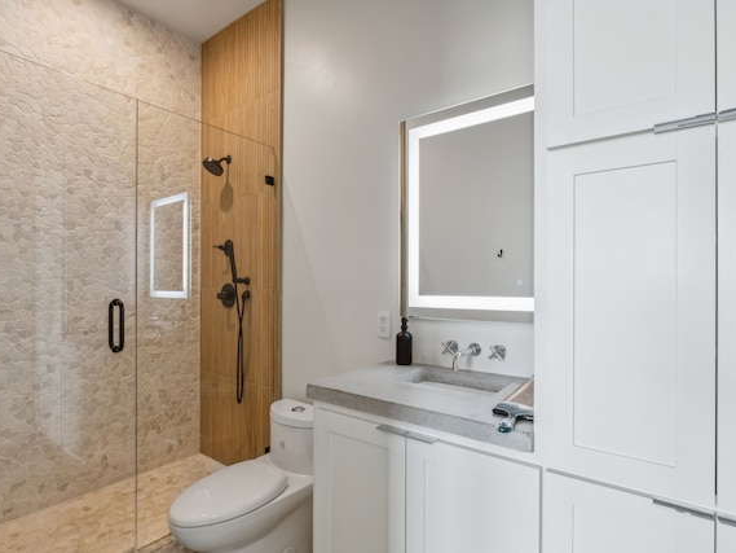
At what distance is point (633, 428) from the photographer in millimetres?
830

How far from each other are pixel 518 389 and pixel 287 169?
1.66 metres

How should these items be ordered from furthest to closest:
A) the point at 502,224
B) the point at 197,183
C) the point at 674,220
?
1. the point at 197,183
2. the point at 502,224
3. the point at 674,220

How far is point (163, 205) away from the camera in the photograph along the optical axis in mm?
2294

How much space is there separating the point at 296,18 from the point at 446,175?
1.33 m

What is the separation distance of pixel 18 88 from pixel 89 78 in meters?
0.42

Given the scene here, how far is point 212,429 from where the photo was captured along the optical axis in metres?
2.46

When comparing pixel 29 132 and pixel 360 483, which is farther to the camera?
pixel 29 132

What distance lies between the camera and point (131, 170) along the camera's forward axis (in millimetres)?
2257

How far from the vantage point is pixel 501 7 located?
4.93ft

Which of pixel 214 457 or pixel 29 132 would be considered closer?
pixel 29 132

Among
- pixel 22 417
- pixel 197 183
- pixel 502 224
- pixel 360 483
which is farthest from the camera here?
pixel 197 183

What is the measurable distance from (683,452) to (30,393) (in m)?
2.51

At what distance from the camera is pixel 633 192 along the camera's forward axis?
2.75 feet

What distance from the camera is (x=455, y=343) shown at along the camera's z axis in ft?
5.31

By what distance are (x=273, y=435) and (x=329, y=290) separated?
732mm

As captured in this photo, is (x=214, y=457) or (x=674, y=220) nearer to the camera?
(x=674, y=220)

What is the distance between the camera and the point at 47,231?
2.00 m

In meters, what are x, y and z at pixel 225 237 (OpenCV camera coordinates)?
(-0.81, -0.22, 2.35)

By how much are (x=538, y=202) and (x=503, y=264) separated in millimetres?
568

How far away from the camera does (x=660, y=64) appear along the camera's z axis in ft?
2.66

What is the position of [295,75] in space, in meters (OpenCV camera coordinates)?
(-0.39, -1.09, 2.23)

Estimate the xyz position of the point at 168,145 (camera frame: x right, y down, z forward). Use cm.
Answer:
(-114, -75, 237)
